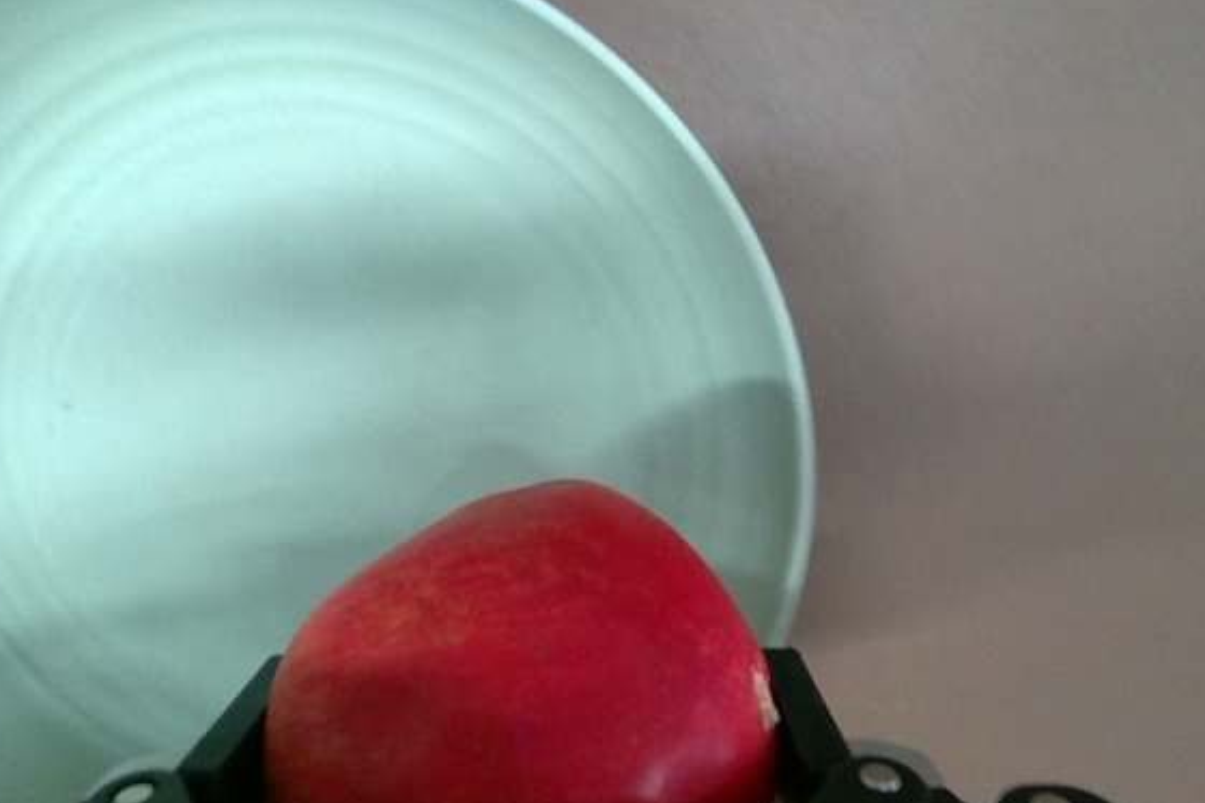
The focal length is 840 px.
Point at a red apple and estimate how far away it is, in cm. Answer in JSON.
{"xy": [526, 702], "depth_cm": 11.1}
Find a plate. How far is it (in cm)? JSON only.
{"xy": [306, 246], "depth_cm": 19.2}
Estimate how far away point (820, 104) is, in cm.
18.4
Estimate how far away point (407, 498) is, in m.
0.204
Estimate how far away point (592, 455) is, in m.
0.199
